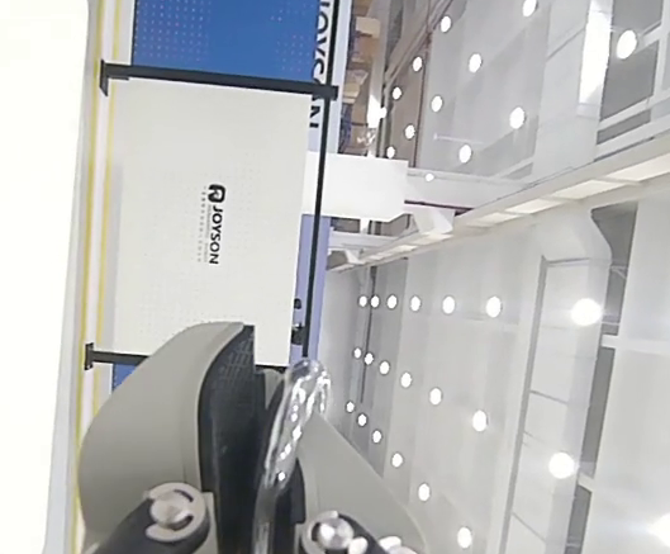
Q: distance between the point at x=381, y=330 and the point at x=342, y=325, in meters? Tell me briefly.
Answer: 0.46 meters
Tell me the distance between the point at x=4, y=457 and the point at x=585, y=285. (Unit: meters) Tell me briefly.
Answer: Roughly 5.26 meters.
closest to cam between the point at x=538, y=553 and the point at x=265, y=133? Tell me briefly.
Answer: Looks like the point at x=265, y=133.
